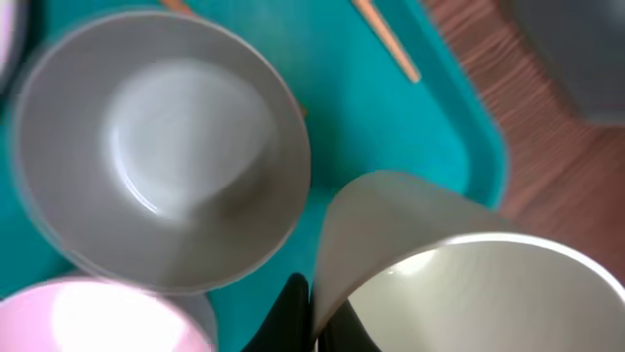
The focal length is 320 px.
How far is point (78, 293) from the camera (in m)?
0.187
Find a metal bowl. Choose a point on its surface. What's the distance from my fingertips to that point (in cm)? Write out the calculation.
Where the fingertips would meet: at (310, 289), depth ~ 9.5 cm
Metal bowl: at (161, 148), depth ~ 17.4 cm
Forward = object depth - fingertip depth = 17.4 - 9.5 = 7.9 cm
Right of the fingertips ~ -8.3 cm
Down from the fingertips ~ -5.0 cm
Distance = sqrt(forward**2 + right**2 + down**2) = sqrt(7.9**2 + (-8.3)**2 + (-5.0)**2) = 12.5 cm
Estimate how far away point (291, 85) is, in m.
0.178
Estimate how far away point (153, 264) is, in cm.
16.0
